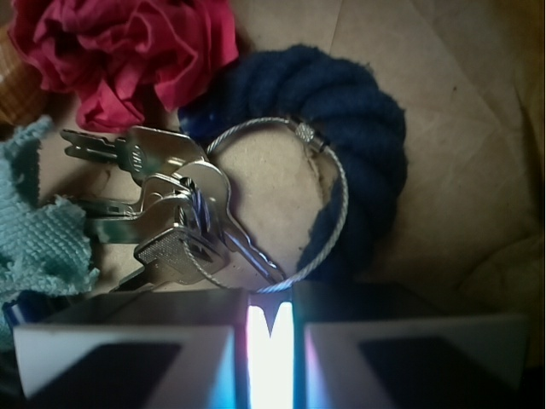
<question>How far is pixel (228, 203) from me, looking through this camera, in centimeters?</question>
<answer>That's 9.0 centimeters.</answer>
<question>what is distance of pixel (223, 272) to the camera
In centimeters, please.</question>
<answer>9.2 centimeters.</answer>
<question>If I drew a straight line from pixel (228, 203) to pixel (419, 204), how long would it be, in centimeters?</question>
<answer>It's about 5.9 centimeters.</answer>
<question>Is pixel (376, 232) in excess of 4 centimeters from the lens?</question>
<answer>yes</answer>
<question>If I'm looking through this camera, how far away is pixel (40, 100), in centimeters?</question>
<answer>About 9.0 centimeters from the camera.</answer>
<question>How far is pixel (25, 213) from where the picture was taken, in centimeters?</question>
<answer>About 7.3 centimeters.</answer>
